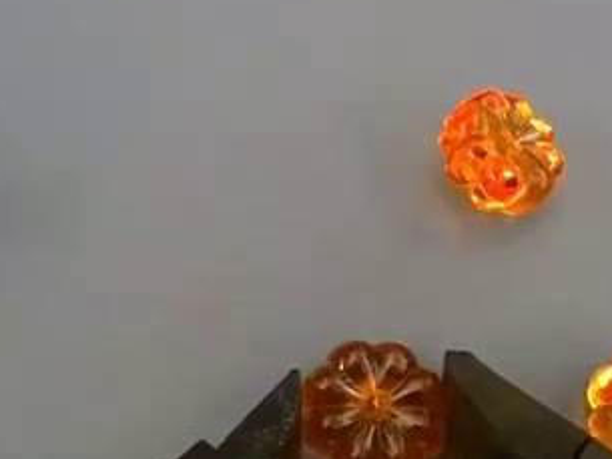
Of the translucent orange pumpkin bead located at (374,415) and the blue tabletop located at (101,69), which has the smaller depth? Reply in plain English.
Between the translucent orange pumpkin bead located at (374,415) and the blue tabletop located at (101,69), the lens is nearest to the translucent orange pumpkin bead.

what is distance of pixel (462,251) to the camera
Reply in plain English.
The distance between the lens and pixel (462,251) is 12.0 cm.

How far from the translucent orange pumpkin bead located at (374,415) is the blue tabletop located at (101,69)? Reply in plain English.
The distance of the blue tabletop located at (101,69) from the translucent orange pumpkin bead located at (374,415) is about 9.0 cm.

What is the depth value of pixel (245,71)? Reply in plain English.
In camera coordinates, pixel (245,71) has a depth of 13.6 cm.

